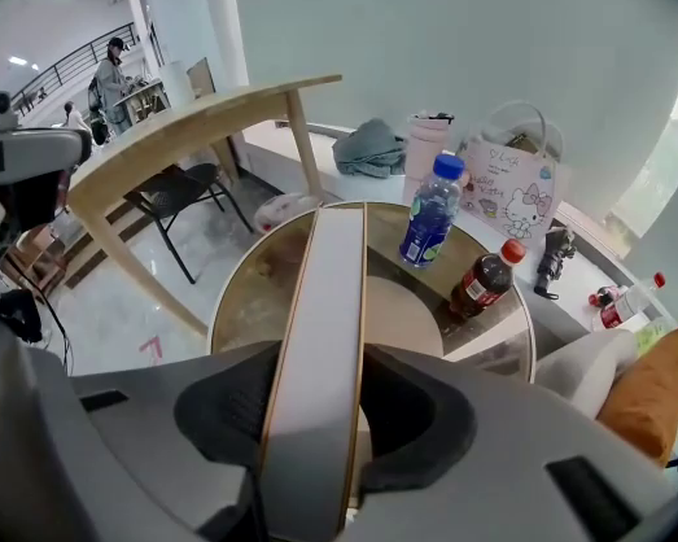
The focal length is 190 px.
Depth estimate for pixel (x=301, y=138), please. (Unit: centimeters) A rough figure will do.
50 centimeters
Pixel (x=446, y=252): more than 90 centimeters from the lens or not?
nope
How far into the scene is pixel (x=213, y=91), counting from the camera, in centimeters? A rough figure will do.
88 centimeters
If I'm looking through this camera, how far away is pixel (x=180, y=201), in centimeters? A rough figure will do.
69 centimeters
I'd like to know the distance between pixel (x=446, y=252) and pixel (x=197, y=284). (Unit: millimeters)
1144 millimeters
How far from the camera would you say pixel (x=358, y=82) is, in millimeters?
542 millimeters
